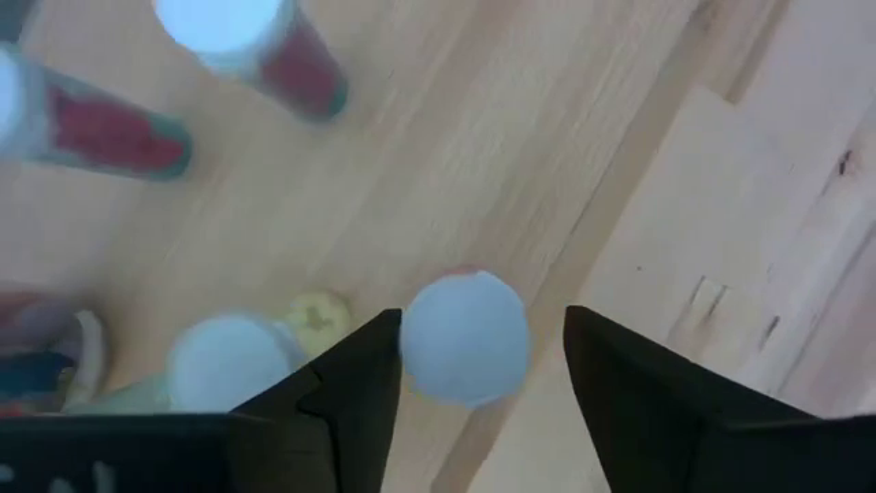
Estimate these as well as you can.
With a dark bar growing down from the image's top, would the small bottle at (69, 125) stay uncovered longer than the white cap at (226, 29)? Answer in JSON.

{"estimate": "yes"}

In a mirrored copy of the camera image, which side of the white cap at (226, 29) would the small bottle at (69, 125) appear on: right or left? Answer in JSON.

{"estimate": "right"}

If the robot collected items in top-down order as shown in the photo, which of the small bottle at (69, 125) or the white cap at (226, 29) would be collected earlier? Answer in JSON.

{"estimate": "the white cap"}

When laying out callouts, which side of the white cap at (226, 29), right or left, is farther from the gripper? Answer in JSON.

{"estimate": "left"}

